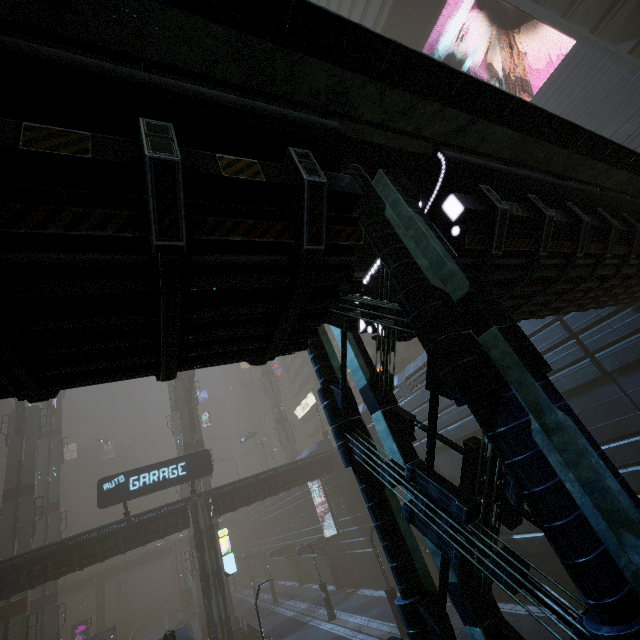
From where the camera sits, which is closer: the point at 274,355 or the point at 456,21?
the point at 274,355

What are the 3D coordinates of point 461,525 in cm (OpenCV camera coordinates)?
(150, 218, 340)

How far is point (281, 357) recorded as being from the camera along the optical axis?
7288cm

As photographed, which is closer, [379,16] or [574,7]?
[574,7]

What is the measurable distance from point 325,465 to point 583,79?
36.6 meters

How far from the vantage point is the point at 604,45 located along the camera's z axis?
20.3 meters

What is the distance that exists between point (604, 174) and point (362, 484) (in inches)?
353

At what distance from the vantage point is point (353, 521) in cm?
3041

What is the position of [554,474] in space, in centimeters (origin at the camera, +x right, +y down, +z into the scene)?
(197, 130, 269)

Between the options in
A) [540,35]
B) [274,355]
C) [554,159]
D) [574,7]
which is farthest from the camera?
[540,35]

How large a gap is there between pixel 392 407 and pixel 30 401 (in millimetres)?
4998

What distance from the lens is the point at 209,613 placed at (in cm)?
2309

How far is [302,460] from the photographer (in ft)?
105

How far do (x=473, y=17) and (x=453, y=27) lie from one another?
3.18m

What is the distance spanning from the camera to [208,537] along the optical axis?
1085 inches

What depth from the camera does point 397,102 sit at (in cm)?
426

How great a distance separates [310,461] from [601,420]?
946 inches

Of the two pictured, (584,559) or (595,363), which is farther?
(595,363)

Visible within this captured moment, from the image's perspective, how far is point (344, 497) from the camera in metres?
31.9

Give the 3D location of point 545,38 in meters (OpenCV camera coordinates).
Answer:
(27.61, -34.47, 39.19)

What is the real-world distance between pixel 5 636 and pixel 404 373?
37332mm

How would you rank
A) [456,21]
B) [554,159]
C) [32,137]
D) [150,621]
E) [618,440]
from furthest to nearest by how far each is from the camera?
[150,621]
[456,21]
[618,440]
[554,159]
[32,137]

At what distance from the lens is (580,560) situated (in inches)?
94.0
